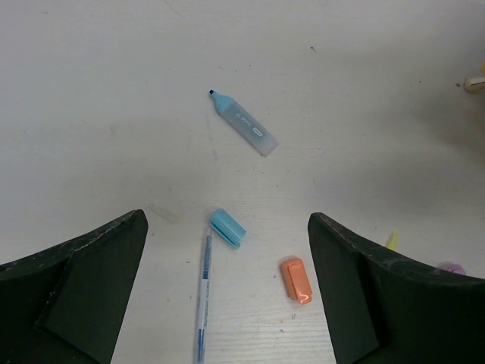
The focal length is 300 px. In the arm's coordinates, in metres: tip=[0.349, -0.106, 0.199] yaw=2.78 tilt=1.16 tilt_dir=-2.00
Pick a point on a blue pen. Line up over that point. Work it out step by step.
Blue pen: at (202, 310)
Going straight down, the gripper lands at: (210, 244)
Gap right in the image: about -0.006 m
Gap up in the image: about -0.066 m
Image right, in the arm's axes = (cos(yaw), sin(yaw)) = (cos(2.78), sin(2.78)) = (-0.935, 0.354)
Image up, in the arm's axes = (-sin(yaw), cos(yaw)) = (-0.354, -0.935)
Move = gap right * image right + gap up * image up = -0.006 * (-0.935, 0.354) + (-0.066) * (-0.354, -0.935) = (0.029, 0.060) m
Goal = tip + move = (0.349, -0.106) + (0.029, 0.060) = (0.378, -0.046) m
Length of the move = sqrt(0.029^2 + 0.060^2) = 0.067 m
Lined up before moving (within 0.02 m)? 0.067 >= 0.02, so no
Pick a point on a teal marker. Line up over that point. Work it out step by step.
Teal marker: at (233, 113)
Going straight down, the gripper lands at: (210, 244)
Gap right in the image: about 0.022 m
Gap up in the image: about 0.148 m
Image right, in the arm's axes = (cos(yaw), sin(yaw)) = (cos(2.78), sin(2.78)) = (-0.935, 0.354)
Image up, in the arm's axes = (-sin(yaw), cos(yaw)) = (-0.354, -0.935)
Move = gap right * image right + gap up * image up = 0.022 * (-0.935, 0.354) + 0.148 * (-0.354, -0.935) = (-0.073, -0.131) m
Goal = tip + move = (0.349, -0.106) + (-0.073, -0.131) = (0.276, -0.237) m
Length of the move = sqrt((-0.073)^2 + (-0.131)^2) = 0.150 m
Lined up before moving (within 0.02 m)? 0.150 >= 0.02, so no
